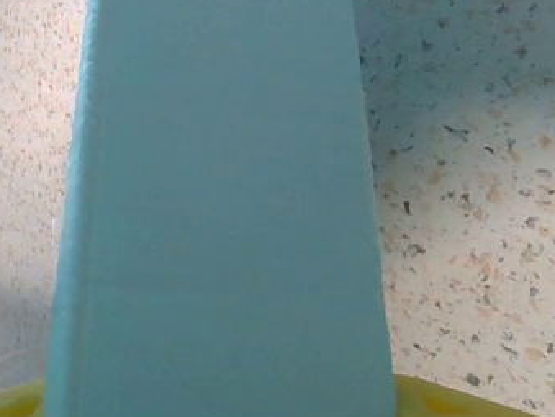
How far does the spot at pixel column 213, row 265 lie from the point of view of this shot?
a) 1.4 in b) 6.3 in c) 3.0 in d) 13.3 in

c)

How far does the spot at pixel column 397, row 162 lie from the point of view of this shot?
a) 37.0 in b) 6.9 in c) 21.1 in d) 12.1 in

b)

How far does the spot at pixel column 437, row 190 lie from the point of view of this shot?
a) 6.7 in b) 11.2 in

a)

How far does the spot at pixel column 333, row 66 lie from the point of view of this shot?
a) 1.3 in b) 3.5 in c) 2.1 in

b)

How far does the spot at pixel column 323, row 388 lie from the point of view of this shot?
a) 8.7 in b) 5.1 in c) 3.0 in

c)

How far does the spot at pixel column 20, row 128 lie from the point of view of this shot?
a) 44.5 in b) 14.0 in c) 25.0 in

b)

